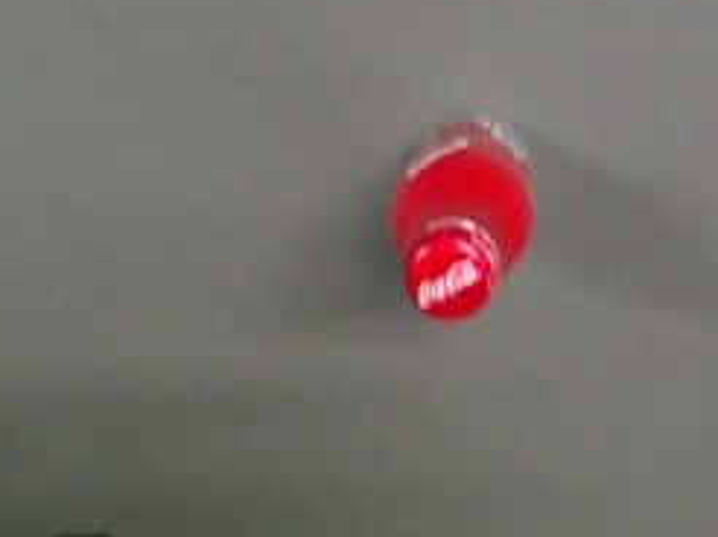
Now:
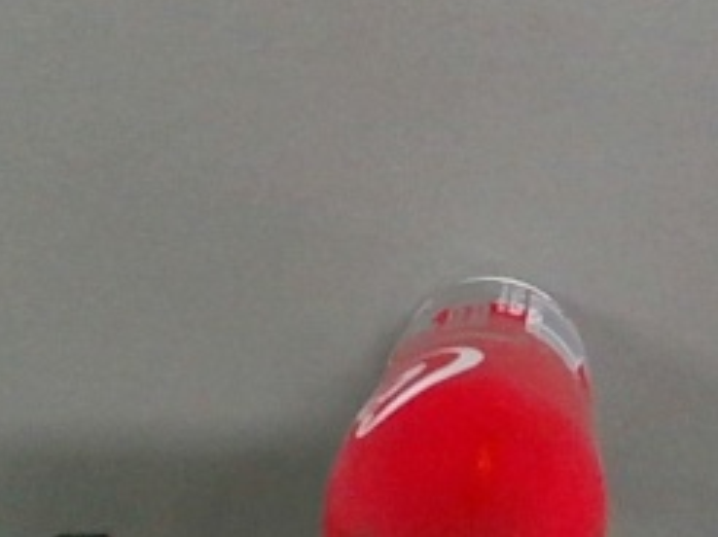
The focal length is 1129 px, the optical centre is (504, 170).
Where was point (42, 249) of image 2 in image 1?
[193, 96]
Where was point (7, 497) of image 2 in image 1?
[173, 249]
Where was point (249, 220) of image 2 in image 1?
[321, 78]
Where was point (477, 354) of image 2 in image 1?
[462, 142]
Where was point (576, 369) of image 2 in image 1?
[518, 161]
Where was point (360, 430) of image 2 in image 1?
[405, 175]
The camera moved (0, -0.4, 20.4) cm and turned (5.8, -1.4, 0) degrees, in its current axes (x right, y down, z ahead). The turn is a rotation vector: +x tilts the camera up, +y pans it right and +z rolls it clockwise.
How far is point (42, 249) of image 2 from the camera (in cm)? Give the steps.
In image 1: (193, 96)
Lens distortion: small
Corrected for the turn = (193, 96) rotated by (-5.8, 1.4, 0) degrees = (223, 211)
Disparity in x = 223 - 42 = 181 px
Pixels from centre = 223 - 504 = -281 px
Depth = (focal length × move right - pixels from centre × move ahead) / disparity = (1129 × 0 - (-281) × 20.4) / 181 = (0 - (-5732.4)) / 181 = 5732.4 / 181 = 31.7 cm
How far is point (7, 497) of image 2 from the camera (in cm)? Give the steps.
In image 1: (173, 249)
Lens distortion: small
Corrected for the turn = (173, 249) rotated by (-5.8, 1.4, 0) degrees = (199, 364)
Disparity in x = 199 - 7 = 192 px
Pixels from centre = 199 - 504 = -305 px
Depth = (focal length × move right - pixels from centre × move ahead) / disparity = (1129 × 0 - (-305) × 20.4) / 192 = (0 - (-6222)) / 192 = 6222 / 192 = 32.4 cm
